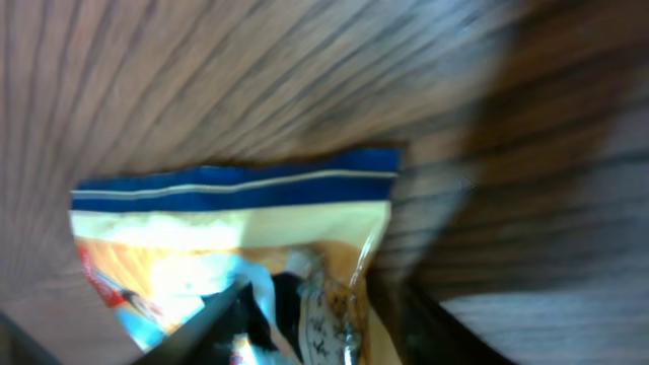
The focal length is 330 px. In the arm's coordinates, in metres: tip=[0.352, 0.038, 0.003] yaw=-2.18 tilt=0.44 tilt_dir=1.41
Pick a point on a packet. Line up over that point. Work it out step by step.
Packet: pixel (190, 232)
Spot straight below the gripper: (320, 301)
Error right in the picture ≈ -0.042 m
Error up in the picture ≈ 0.013 m
Picture right, in the arm's axes = (cos(yaw), sin(yaw)) = (cos(-2.18), sin(-2.18)) = (-0.572, -0.820)
Picture up, in the arm's axes = (-sin(yaw), cos(yaw)) = (0.820, -0.572)
Move = error right * picture right + error up * picture up = -0.042 * (-0.572, -0.820) + 0.013 * (0.820, -0.572) = (0.035, 0.027) m
Target = tip + move = (0.352, 0.038) + (0.035, 0.027) = (0.387, 0.065) m
Length of the move = sqrt(0.035^2 + 0.027^2) = 0.044 m
Already lined up (within 0.02 m)? 0.044 >= 0.02, so no
